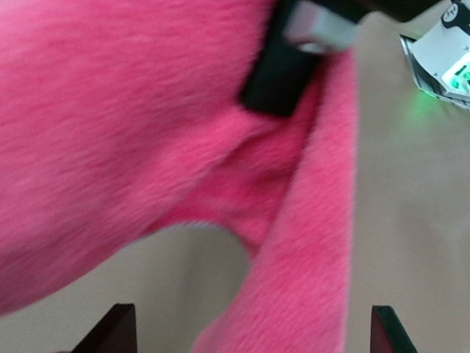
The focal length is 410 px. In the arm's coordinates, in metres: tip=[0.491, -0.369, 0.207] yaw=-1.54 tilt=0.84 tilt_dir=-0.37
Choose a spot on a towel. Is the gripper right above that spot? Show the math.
Towel: at (288, 326)
Where the gripper would land: (254, 314)
Gap right in the picture ~ 0.009 m
Gap up in the picture ~ -0.006 m
Picture right, in the arm's axes = (cos(yaw), sin(yaw)) = (cos(-1.54), sin(-1.54)) = (0.031, -1.000)
Picture up, in the arm's axes = (-sin(yaw), cos(yaw)) = (1.000, 0.031)
Move = gap right * picture right + gap up * picture up = 0.009 * (0.031, -1.000) + (-0.006) * (1.000, 0.031) = (-0.006, -0.009) m
Goal = tip + move = (0.491, -0.369) + (-0.006, -0.009) = (0.485, -0.378) m
Distance to move = sqrt((-0.006)**2 + (-0.009)**2) = 0.011 m
Lined up (within 0.02 m)? 0.011 < 0.02, so yes
